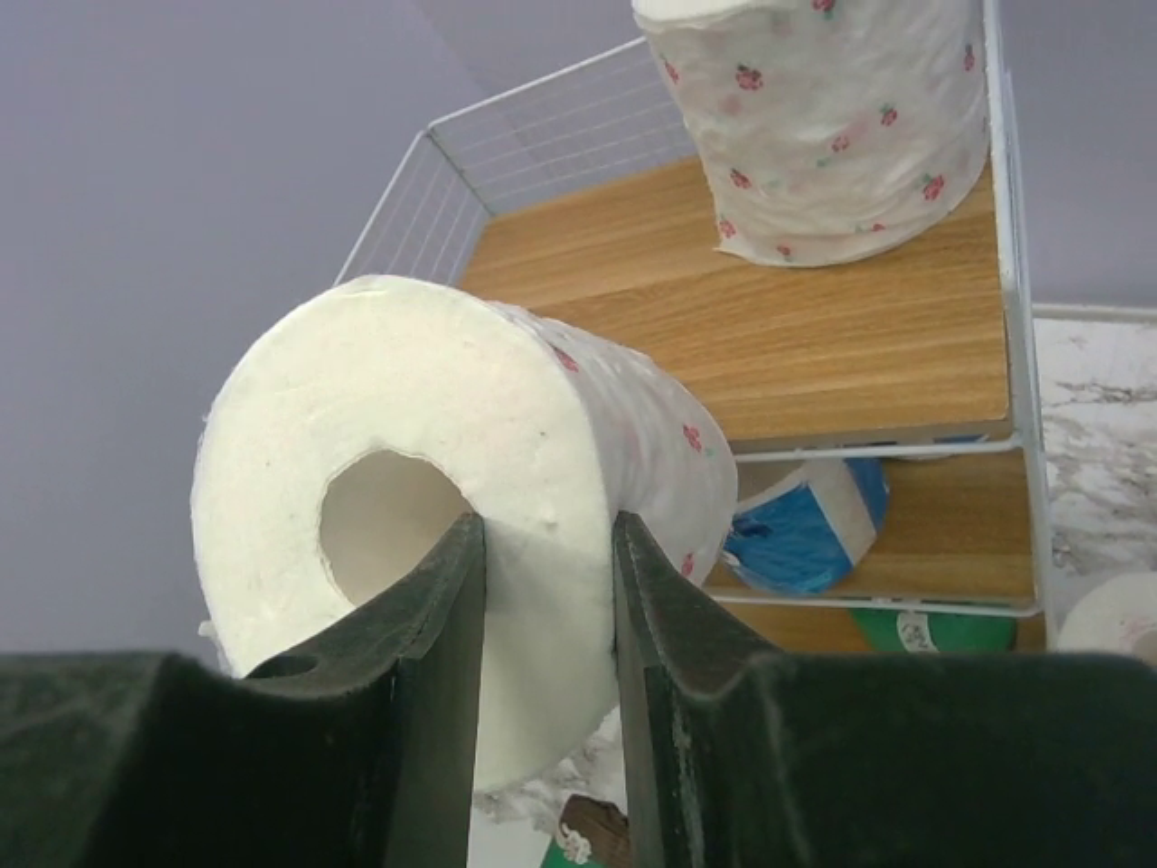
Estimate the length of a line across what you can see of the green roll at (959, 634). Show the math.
Actual size ≈ 11.1 cm
Endpoints: (862, 629), (1015, 638)
Apparent size = √((1015 - 862)² + (638 - 629)²) = 153 px
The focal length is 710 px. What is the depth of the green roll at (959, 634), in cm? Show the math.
Depth = focal length · actual size / apparent size = 710 · 11.1 / 153 = 51.5 cm
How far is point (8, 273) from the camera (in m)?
0.502
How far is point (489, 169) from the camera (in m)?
0.443
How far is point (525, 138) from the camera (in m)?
0.415
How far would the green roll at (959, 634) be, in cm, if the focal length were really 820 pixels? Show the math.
Depth = focal length · actual size / apparent size = 820 · 11.1 / 153 = 59.5 cm
